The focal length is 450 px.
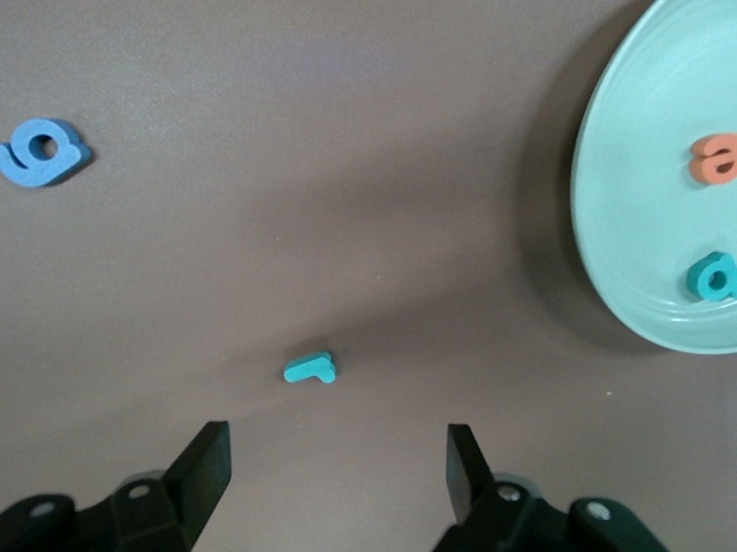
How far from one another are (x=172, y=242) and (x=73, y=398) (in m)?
0.103

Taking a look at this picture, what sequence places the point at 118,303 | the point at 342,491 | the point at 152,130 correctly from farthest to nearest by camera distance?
the point at 342,491, the point at 118,303, the point at 152,130

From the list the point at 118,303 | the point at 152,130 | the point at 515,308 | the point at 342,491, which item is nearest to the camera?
the point at 152,130

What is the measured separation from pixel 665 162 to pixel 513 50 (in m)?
0.099

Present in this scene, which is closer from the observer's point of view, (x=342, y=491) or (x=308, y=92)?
(x=308, y=92)

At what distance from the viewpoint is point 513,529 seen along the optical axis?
0.095 meters

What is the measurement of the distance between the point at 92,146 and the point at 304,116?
96 mm

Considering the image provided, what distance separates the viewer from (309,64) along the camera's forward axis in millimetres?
200

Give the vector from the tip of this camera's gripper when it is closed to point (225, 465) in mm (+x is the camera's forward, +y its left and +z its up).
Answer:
(-13, 39, -4)

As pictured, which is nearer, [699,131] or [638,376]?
[699,131]

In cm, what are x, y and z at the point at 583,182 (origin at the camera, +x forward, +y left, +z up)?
(21.5, -10.3, 4.6)

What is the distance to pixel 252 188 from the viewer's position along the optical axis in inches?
8.38

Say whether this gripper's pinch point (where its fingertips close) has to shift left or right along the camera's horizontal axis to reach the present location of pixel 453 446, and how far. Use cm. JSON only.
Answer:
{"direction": "right", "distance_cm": 3.6}

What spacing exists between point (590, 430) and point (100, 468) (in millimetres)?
291

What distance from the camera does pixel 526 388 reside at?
10.39 inches

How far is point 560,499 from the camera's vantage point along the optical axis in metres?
0.293

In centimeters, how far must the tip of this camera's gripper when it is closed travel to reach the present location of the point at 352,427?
9.8

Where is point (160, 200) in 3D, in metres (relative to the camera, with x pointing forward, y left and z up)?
(0.210, 0.100, 0.037)

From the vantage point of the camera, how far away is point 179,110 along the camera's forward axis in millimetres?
200

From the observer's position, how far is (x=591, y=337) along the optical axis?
0.258 m

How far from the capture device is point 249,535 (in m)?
0.272

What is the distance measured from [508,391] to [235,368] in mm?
157

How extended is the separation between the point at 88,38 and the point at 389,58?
130 mm

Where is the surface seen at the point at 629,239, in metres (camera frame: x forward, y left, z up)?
(0.236, -0.138, 0.020)

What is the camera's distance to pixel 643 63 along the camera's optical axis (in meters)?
0.208

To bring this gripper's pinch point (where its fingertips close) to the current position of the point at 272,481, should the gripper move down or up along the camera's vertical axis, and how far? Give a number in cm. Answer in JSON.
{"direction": "down", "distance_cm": 6.1}
